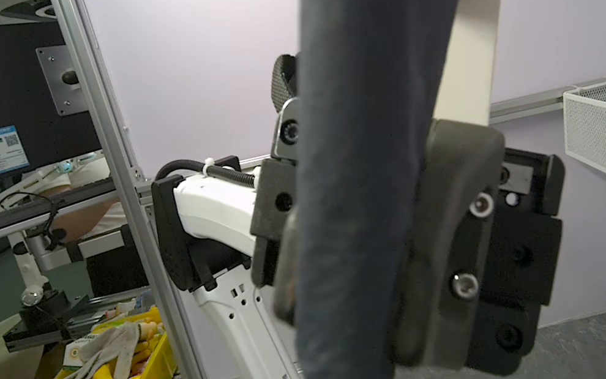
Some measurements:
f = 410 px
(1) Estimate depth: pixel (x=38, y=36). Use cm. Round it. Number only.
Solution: 78
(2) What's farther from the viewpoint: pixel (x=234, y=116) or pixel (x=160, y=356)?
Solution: pixel (x=160, y=356)
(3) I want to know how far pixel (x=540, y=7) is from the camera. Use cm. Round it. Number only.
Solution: 63
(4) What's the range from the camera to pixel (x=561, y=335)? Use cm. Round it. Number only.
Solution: 68
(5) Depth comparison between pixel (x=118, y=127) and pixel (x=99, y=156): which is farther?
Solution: pixel (x=99, y=156)
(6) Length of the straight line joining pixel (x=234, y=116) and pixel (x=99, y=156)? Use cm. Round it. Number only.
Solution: 33
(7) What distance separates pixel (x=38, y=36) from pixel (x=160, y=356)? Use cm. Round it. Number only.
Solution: 60
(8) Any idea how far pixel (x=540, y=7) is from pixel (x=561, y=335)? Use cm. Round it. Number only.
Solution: 53
